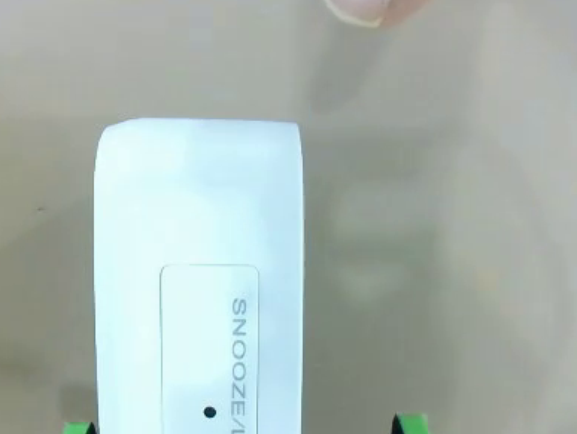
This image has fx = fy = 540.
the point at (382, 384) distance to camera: 185 millimetres
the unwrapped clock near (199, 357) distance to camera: 112 millimetres
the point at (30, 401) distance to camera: 181 millimetres
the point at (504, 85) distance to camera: 193 millimetres
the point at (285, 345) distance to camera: 114 millimetres
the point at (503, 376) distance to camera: 186 millimetres
